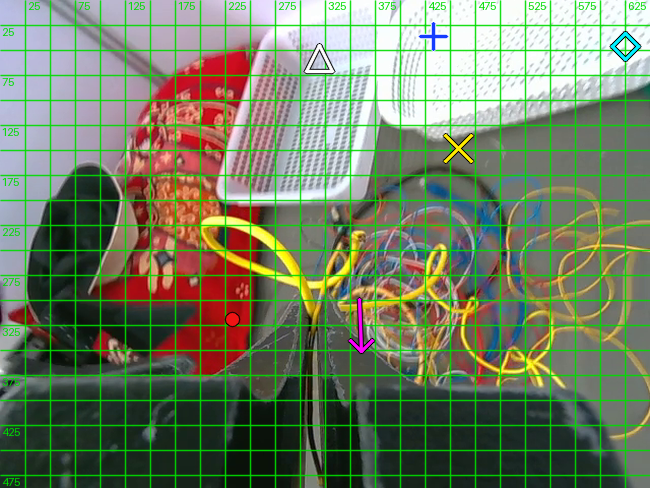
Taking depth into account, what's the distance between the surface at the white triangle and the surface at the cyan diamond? 0.474 meters.
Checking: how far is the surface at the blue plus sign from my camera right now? 0.620 meters.
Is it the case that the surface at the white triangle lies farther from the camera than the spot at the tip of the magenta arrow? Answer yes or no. Yes.
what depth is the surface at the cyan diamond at 0.453 meters.
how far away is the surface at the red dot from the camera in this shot 0.635 meters.
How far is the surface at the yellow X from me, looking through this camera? 0.563 meters.
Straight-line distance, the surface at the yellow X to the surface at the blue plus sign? 0.202 meters.
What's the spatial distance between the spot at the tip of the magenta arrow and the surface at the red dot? 0.574 meters.
